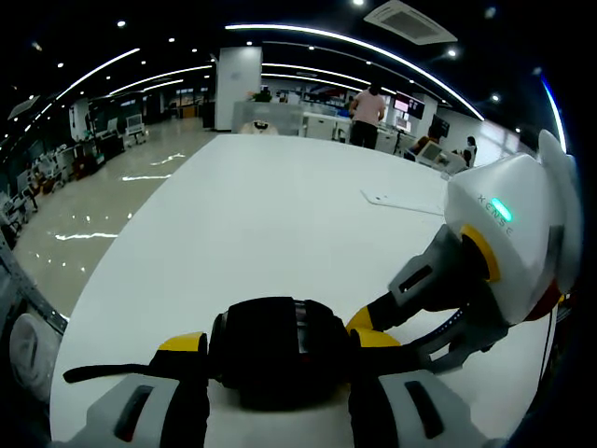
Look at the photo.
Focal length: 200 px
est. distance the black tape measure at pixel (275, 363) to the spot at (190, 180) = 42 centimetres
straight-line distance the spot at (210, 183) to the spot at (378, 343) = 40 centimetres
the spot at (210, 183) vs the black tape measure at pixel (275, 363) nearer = the black tape measure at pixel (275, 363)
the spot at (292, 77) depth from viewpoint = 485 centimetres
